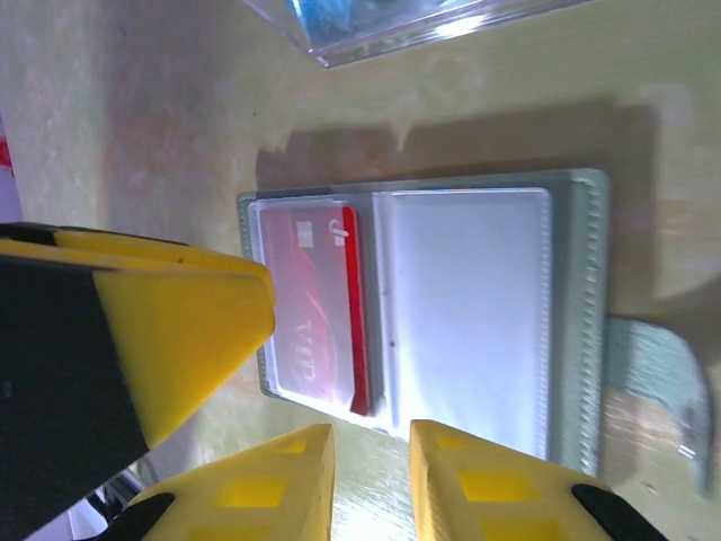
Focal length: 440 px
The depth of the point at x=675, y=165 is 0.107m.
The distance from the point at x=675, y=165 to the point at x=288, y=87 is 0.144m.
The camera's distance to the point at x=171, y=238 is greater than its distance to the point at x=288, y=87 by 0.089m.
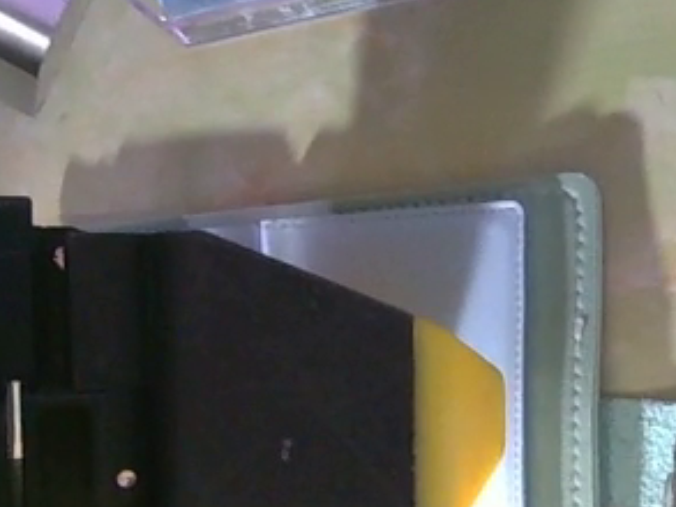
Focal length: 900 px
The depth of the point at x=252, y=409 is 0.111m.
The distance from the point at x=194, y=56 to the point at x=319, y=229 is 0.058m.
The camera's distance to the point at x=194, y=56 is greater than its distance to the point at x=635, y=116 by 0.059m.
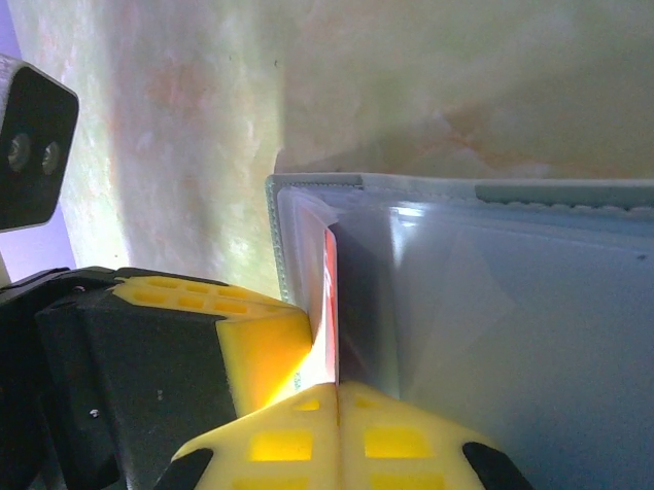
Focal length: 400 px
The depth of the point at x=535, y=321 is 0.084m.
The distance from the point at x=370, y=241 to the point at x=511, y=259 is 0.041m.
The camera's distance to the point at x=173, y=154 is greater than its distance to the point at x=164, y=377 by 0.100m.
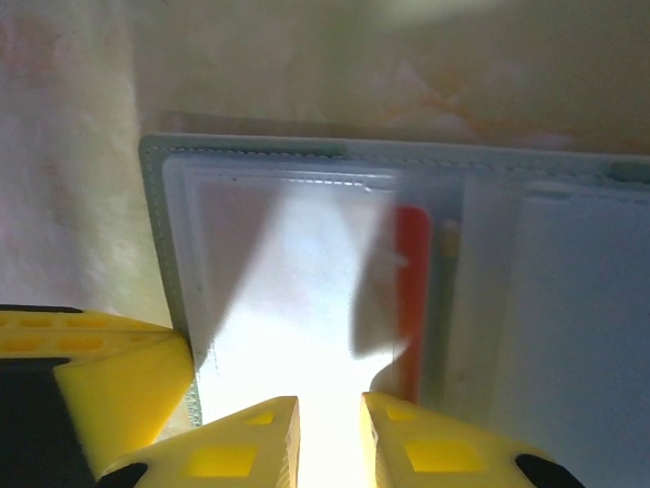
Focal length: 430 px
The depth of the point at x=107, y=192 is 0.138m.
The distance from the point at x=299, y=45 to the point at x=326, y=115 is 0.015m.
